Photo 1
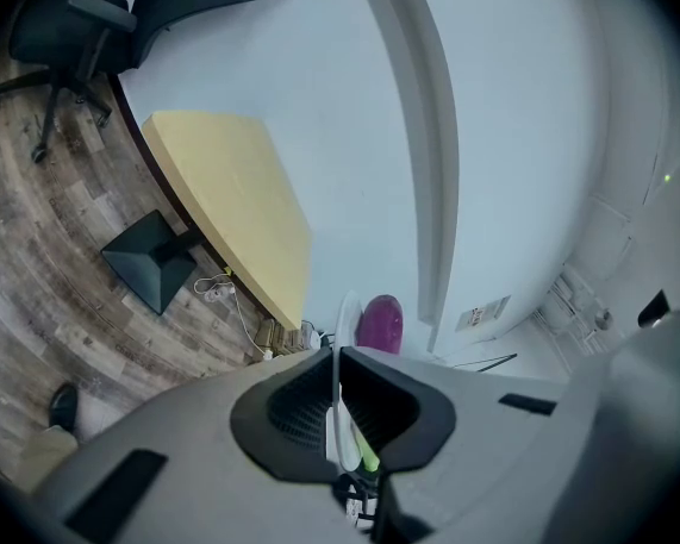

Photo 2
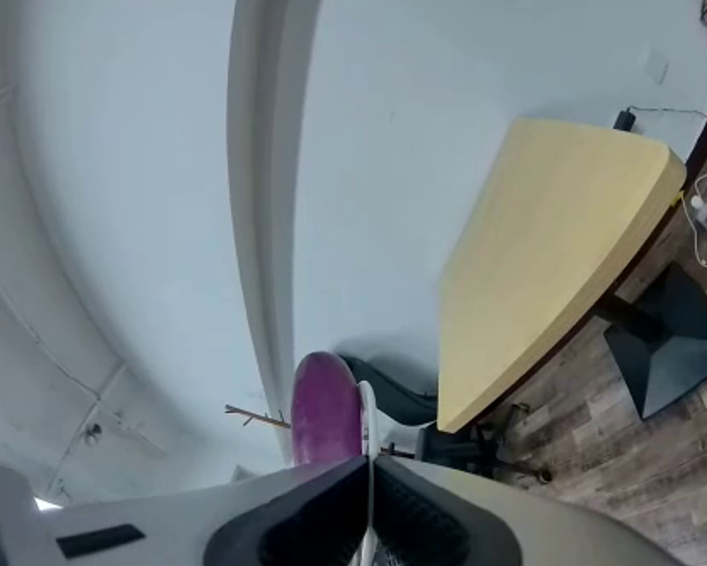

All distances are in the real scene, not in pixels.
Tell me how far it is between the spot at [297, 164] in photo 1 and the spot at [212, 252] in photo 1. About 779 millimeters.
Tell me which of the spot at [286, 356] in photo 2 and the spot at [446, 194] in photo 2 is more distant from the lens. The spot at [286, 356] in photo 2.
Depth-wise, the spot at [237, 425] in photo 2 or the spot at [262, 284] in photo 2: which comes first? The spot at [262, 284] in photo 2.
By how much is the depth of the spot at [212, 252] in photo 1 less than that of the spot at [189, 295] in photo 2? 164 millimeters.
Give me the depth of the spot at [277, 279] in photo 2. About 1173 millimeters.
